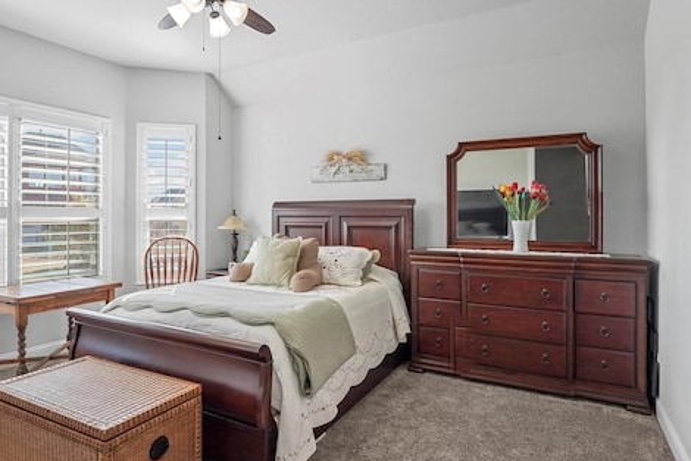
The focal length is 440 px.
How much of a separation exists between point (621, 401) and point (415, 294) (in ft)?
4.84

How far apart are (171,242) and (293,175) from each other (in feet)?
4.76

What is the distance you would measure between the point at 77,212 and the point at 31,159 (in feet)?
1.99

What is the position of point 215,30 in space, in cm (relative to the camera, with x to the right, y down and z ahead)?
(-75, -116, 247)

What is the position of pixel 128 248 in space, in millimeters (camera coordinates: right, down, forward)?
(-2236, 182, 4502)

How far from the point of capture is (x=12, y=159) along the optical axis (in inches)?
139

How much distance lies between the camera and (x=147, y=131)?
4.52 m

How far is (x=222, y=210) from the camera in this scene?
4914mm

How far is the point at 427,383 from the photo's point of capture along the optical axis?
131 inches

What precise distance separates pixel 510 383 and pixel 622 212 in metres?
1.52

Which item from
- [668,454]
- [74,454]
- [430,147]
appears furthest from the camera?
[430,147]

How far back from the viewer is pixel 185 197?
4.66m

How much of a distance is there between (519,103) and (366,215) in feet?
5.28

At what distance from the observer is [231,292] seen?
3.04m

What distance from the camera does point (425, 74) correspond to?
3984 millimetres

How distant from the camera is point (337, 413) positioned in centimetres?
260

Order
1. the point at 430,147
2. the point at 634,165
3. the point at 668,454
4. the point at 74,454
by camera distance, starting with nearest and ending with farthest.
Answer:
the point at 74,454 < the point at 668,454 < the point at 634,165 < the point at 430,147

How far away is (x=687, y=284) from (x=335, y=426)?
1925mm

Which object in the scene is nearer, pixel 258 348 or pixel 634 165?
pixel 258 348

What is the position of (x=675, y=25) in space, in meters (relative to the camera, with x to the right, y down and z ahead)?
(1.68, -1.05, 2.28)

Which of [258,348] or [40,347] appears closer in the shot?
[258,348]

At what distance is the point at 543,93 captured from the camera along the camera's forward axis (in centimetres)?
360
